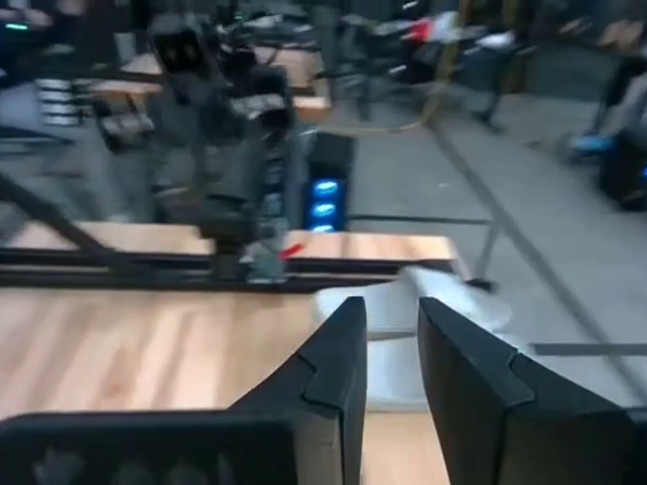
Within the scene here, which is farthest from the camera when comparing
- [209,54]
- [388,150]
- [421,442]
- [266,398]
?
[388,150]

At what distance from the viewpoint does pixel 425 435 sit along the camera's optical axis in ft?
1.482

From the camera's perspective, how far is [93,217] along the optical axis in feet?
7.907

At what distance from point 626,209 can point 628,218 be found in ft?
0.418

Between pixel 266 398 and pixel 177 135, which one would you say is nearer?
pixel 266 398

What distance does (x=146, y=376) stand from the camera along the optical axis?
0.552 m

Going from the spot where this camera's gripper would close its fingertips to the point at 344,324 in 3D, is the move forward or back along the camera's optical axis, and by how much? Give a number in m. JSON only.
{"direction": "back", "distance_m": 0.020}

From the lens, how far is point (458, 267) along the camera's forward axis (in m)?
0.762

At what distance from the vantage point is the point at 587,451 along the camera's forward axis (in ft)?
0.125

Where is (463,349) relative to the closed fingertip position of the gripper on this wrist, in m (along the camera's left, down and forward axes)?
(-0.004, 0.001, -0.034)

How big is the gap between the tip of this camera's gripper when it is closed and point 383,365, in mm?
410

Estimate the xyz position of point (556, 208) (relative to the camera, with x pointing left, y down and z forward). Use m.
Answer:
(-1.720, -0.254, 3.096)

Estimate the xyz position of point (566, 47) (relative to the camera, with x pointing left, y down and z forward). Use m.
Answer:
(-2.663, -2.135, 4.539)

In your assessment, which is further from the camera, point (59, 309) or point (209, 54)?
point (59, 309)

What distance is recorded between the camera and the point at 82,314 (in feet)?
2.075

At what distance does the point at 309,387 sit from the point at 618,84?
4884mm

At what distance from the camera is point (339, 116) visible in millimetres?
4347

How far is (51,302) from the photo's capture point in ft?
2.126

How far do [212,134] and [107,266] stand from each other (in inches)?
13.58

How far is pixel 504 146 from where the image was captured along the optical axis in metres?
4.114

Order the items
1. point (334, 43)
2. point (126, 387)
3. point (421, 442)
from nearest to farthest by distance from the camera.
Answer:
point (421, 442) < point (126, 387) < point (334, 43)

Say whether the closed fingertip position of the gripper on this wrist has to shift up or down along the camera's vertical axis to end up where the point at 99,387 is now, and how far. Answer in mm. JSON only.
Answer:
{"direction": "down", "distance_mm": 152}

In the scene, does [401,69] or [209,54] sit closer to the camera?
[209,54]

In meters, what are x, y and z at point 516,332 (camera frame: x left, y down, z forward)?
(-0.892, 0.413, 1.951)

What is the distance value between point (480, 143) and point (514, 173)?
666 millimetres

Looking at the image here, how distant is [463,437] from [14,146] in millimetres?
2492

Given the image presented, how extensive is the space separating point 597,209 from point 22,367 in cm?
357.0
